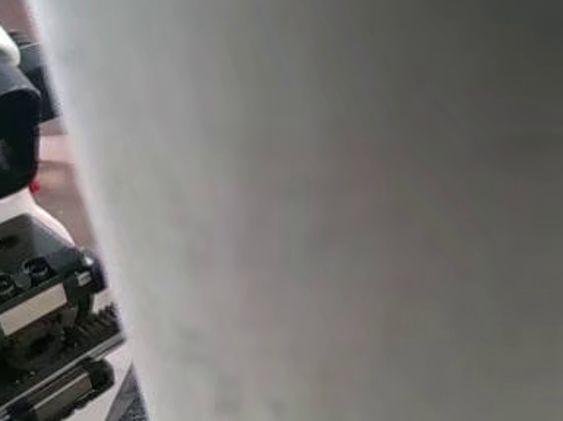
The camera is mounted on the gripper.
Quick one: depth of the leg located at (397, 236), in inches?
1.8 in

How far into the scene is pixel (475, 303), counting from the camera, in inches?
1.9 in

For pixel (525, 205) and pixel (9, 388), which is farther from the camera?
pixel (9, 388)

